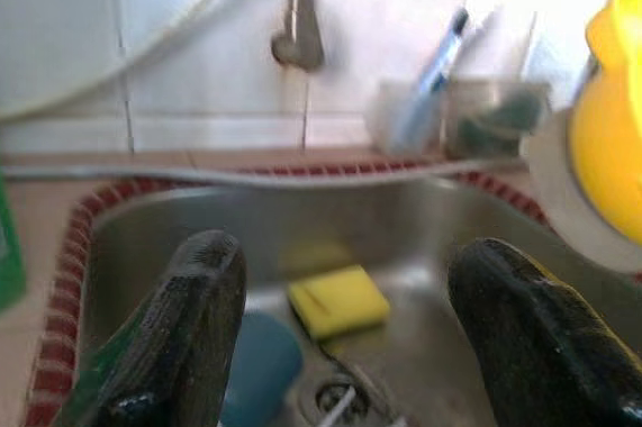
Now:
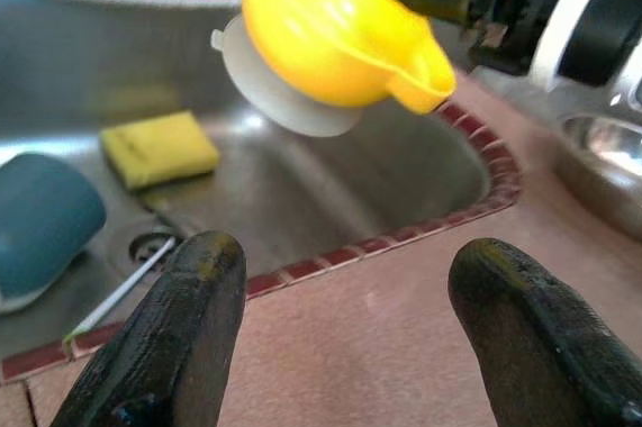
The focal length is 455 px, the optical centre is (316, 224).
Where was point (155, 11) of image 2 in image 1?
[341, 189]
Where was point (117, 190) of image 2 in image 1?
[304, 340]
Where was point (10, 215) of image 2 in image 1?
[237, 368]
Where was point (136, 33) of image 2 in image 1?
[325, 207]
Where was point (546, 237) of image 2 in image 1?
out of view
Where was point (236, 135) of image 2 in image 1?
[402, 287]
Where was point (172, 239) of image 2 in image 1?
[352, 389]
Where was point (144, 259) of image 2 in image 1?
[328, 408]
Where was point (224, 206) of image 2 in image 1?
[396, 356]
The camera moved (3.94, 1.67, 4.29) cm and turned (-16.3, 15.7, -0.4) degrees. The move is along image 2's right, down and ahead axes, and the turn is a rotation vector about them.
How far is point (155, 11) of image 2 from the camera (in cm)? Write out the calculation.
Same point in image 1: (341, 189)
Lens distortion: small
With the camera's turn undone = (341, 189) rotated by (16.3, -15.7, 0.4) degrees = (212, 48)
Parallax in x = 212 − 155 = 57 px
Pixels from centre = 212 − 316 = -104 px
Depth = (focal length × move right − pixels from centre × move ahead) / parallax = (455 × 3.94 − (-104) × 4.29) / 57 = (1792.7 − (-446.16)) / 57 = 2238.86 / 57 = 39.3 cm
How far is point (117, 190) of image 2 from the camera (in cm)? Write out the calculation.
Same point in image 1: (304, 340)
Lens distortion: small
With the camera's turn undone = (304, 340) rotated by (16.3, -15.7, 0.4) degrees = (176, 209)
Parallax in x = 176 − 117 = 59 px
Pixels from centre = 176 − 316 = -140 px
Depth = (focal length × move right − pixels from centre × move ahead) / parallax = (455 × 3.94 − (-140) × 4.29) / 59 = (1792.7 − (-600.6)) / 59 = 2393.3 / 59 = 40.6 cm
